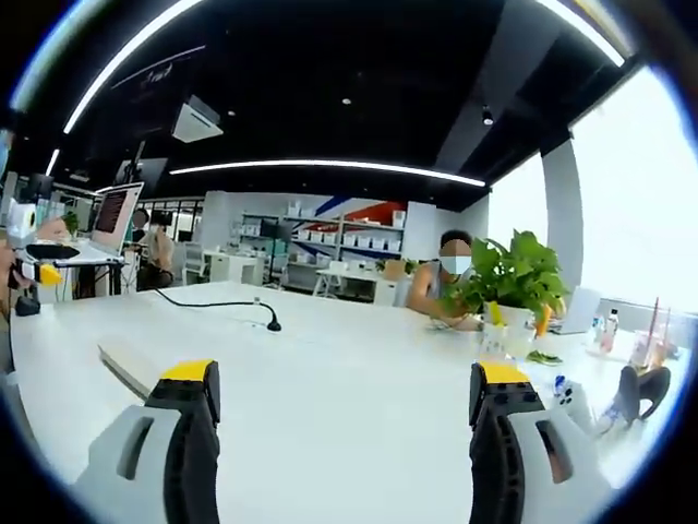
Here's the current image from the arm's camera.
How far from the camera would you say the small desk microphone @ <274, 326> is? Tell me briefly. Roughly 552 mm.
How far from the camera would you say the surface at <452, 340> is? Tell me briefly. Roughly 620 mm.
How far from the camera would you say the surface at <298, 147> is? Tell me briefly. Roughly 3527 mm.
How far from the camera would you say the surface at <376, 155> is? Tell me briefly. Roughly 3605 mm.
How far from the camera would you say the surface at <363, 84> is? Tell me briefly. Roughly 1957 mm.
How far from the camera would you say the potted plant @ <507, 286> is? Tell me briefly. Roughly 532 mm.
